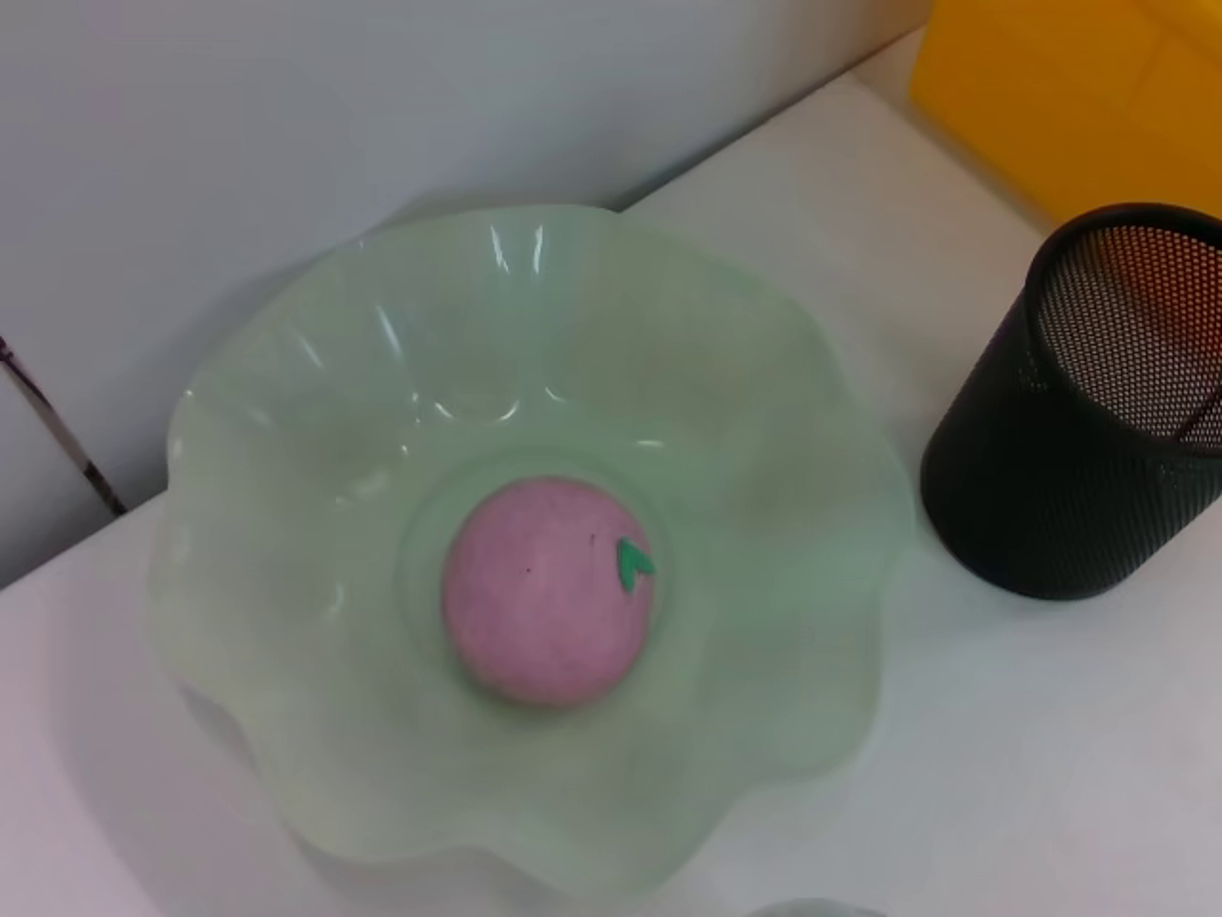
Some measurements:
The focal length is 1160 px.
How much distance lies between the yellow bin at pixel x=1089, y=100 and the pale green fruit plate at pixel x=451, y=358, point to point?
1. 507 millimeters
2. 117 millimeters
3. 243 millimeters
3
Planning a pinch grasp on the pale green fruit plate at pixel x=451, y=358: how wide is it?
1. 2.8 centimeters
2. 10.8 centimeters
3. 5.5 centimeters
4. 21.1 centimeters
4
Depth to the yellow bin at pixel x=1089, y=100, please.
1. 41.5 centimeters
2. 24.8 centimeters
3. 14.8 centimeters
1
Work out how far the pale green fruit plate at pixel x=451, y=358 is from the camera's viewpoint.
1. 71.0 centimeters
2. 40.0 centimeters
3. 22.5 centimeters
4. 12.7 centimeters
2
